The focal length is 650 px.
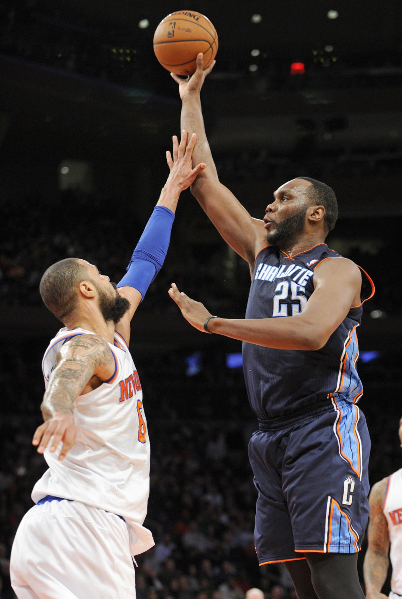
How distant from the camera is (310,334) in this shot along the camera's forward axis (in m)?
2.77

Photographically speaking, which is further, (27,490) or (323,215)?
(27,490)

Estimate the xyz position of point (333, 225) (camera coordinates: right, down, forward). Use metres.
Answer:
(0.72, -0.41, 3.56)

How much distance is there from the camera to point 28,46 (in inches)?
653

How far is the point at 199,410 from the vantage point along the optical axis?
1677cm

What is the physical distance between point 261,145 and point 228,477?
452 inches

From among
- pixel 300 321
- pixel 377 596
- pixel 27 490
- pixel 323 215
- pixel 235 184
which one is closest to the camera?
pixel 300 321

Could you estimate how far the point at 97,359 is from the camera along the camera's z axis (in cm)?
266

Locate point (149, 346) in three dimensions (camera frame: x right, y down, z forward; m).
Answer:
(-1.61, 1.47, 20.30)

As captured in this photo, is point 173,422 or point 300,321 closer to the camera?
point 300,321

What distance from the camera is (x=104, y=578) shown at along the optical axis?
2.57 metres

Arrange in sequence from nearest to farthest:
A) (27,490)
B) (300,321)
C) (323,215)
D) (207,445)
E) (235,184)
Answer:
(300,321), (323,215), (27,490), (207,445), (235,184)

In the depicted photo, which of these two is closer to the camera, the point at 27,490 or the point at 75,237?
the point at 27,490

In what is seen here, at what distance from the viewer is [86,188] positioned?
21125 millimetres

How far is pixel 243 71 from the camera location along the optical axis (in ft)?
61.8

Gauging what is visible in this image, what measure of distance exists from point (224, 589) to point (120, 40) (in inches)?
570

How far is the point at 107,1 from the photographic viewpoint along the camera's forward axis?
58.6 ft

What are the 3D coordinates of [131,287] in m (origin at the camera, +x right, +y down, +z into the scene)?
(-0.40, -0.07, 3.77)

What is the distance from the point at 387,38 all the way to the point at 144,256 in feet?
57.7

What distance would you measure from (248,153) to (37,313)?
8.65 m

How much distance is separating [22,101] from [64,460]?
16373 mm

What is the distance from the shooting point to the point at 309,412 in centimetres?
302

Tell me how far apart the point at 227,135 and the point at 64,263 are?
1841 cm
